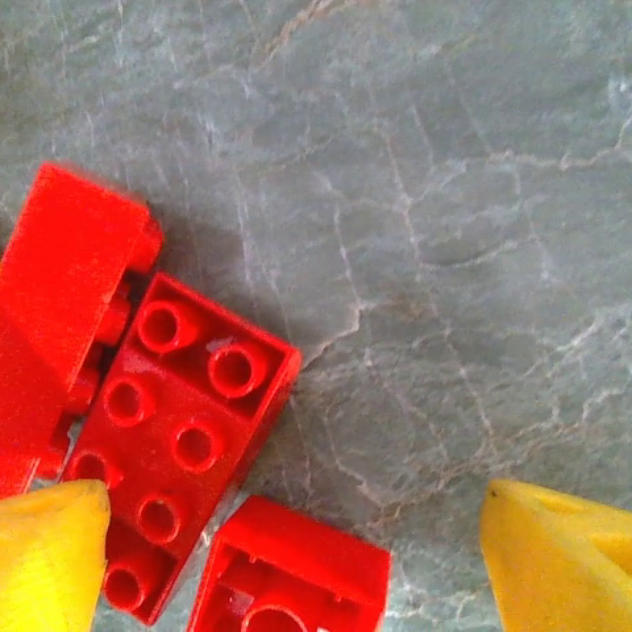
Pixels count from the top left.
Input: A tight bounding box around the flat red brick at (175, 441) must grow to also include the small red brick at (289, 574). Which side edge has to be pushed outward, the right or left one?
a) left b) right
Output: b
Input: If a scanner bar swept this photo starting at its right side, which would it pass over sooner, the small red brick at (289, 574) or the flat red brick at (175, 441)?
a) the flat red brick b) the small red brick
Output: b
